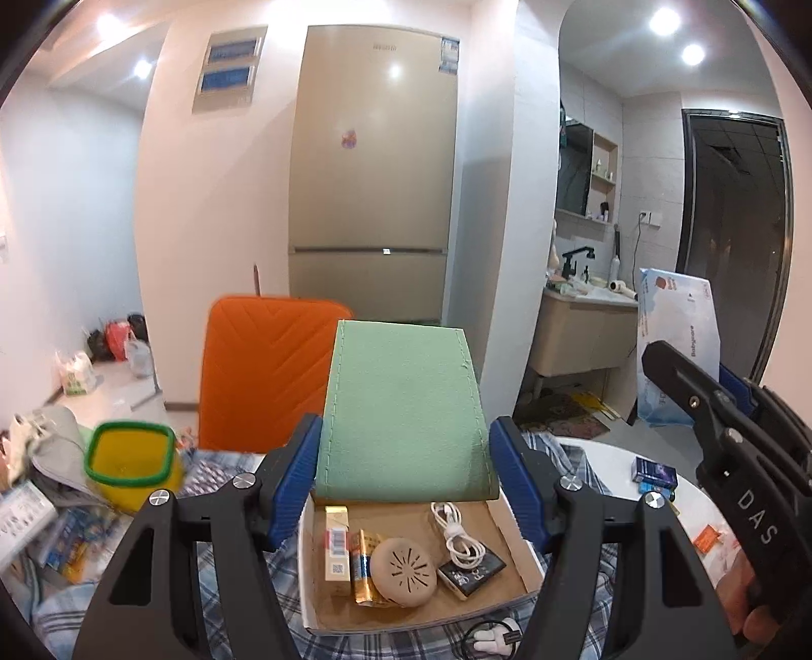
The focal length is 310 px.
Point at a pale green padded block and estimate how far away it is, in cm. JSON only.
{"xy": [404, 434], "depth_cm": 11.3}
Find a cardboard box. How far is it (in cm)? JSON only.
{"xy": [418, 521], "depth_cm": 34.0}
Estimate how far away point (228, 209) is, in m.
1.180
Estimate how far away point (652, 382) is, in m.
0.111
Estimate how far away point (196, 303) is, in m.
1.302
